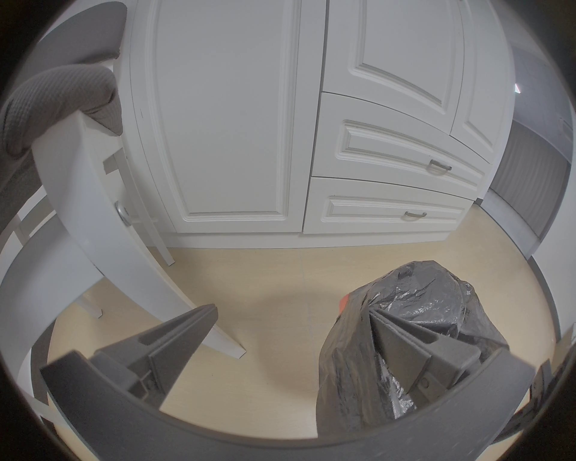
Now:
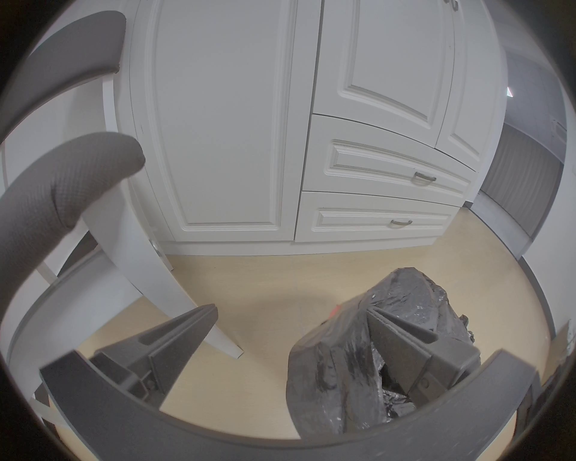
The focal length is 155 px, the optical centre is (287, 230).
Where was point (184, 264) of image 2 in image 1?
[185, 257]
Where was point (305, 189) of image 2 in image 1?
[315, 174]
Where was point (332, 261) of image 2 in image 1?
[342, 255]
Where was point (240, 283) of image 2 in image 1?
[244, 277]
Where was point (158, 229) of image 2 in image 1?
[159, 220]
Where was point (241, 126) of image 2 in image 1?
[245, 105]
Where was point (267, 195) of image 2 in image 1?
[274, 181]
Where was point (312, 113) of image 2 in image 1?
[322, 91]
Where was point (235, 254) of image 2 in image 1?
[240, 247]
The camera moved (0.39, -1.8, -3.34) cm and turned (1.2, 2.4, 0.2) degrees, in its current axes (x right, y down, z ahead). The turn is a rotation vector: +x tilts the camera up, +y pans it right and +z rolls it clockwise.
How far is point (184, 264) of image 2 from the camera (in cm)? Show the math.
In image 1: (185, 257)
Lens distortion: too large to triangulate
Estimated depth ≈ 48.9 cm
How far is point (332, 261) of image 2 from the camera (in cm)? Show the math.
In image 1: (342, 255)
Lens distortion: small
Without the rotation = (342, 255) rotated by (-1.2, -2.4, -0.2) degrees = (335, 258)
Parallax in x = 335 - 332 = 3 px, too small to triangulate
Estimated depth ≈ 55.9 cm
